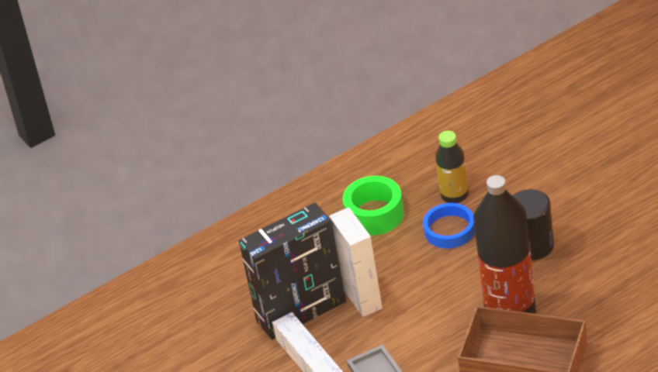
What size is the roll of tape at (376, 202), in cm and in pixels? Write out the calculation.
True size ~ 11.4 cm
Opposite edges: (356, 181), (397, 225)
Apparent size = sqrt((397 - 356)**2 + (225 - 181)**2) = 60 px
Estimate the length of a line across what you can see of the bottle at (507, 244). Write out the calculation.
True size ~ 8.5 cm
Opposite edges: (477, 248), (528, 243)
Apparent size = sqrt((528 - 477)**2 + (248 - 243)**2) = 51 px
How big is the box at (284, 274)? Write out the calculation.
True size ~ 16.5 cm
Opposite edges: (250, 292), (336, 250)
Apparent size = sqrt((336 - 250)**2 + (292 - 250)**2) = 96 px
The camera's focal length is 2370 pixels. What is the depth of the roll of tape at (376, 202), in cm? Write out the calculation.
Depth = focal length * true size / apparent size = 2370 * 11.4 / 60 = 450.3 cm
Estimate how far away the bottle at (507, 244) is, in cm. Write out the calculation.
Depth = focal length * true size / apparent size = 2370 * 8.5 / 51 = 395.0 cm
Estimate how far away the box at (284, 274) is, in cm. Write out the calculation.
Depth = focal length * true size / apparent size = 2370 * 16.5 / 96 = 407.3 cm
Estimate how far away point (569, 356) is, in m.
3.980
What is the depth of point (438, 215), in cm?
426.3
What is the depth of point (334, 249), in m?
4.054
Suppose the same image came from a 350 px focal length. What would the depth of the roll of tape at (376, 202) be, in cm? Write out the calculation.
Depth = focal length * true size / apparent size = 350 * 11.4 / 60 = 66.5 cm
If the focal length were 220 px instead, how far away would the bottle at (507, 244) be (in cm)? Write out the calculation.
Depth = focal length * true size / apparent size = 220 * 8.5 / 51 = 36.7 cm
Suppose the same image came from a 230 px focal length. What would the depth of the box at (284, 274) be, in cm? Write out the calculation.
Depth = focal length * true size / apparent size = 230 * 16.5 / 96 = 39.5 cm
